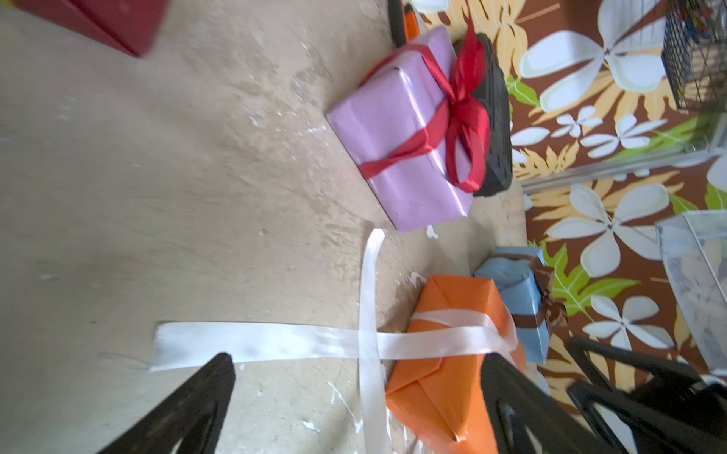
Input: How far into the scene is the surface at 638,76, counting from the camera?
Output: 492 millimetres
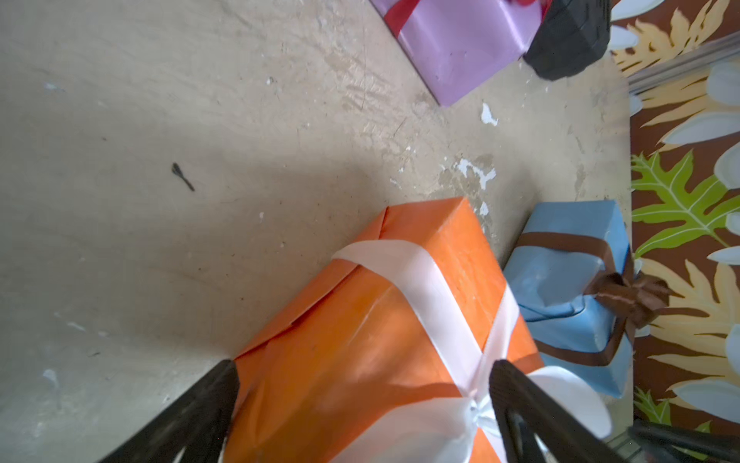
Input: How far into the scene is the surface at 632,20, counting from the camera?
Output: 528 millimetres
